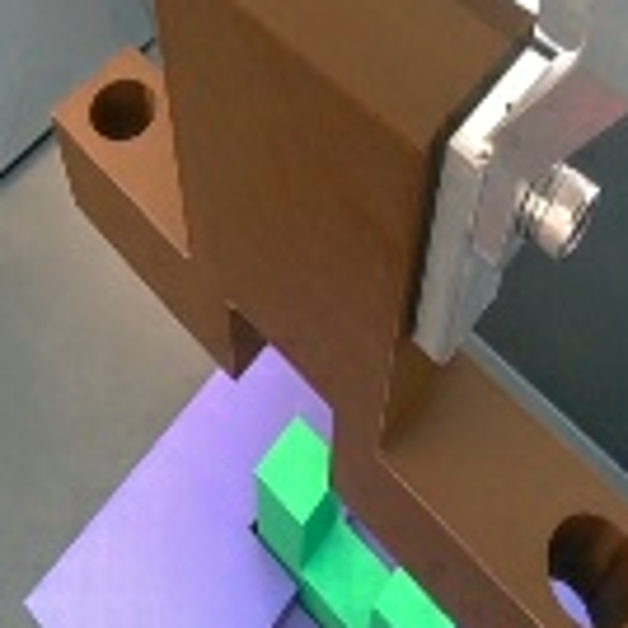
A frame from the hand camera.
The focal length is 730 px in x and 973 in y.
Prompt: The spot at pixel (x=475, y=611) — depth, in cm? Just the number.
Response: 16.2

Prompt: What's the additional depth of the spot at pixel (x=620, y=396) compared with the spot at pixel (x=217, y=499), in cm? Just the number.
Response: 6.6

Prompt: How far is the spot at pixel (x=447, y=278) from where the picture was taken, in cm? Just the number.
Response: 12.0

Prompt: Can you estimate how far the spot at pixel (x=353, y=611) is from the spot at pixel (x=311, y=325), in cm? Just the number.
Response: 22.7

Prompt: Which one is more in the foreground, the spot at pixel (x=311, y=325) or the spot at pixel (x=335, y=49)?
Response: spot at pixel (x=335, y=49)

Prompt: please estimate depth for the spot at pixel (x=353, y=611)
Give it in cm. Just the number.
Response: 35.2

Prompt: How far is the spot at pixel (x=217, y=499) from the spot at pixel (x=335, y=49), in cm? Just the number.
Response: 29.6

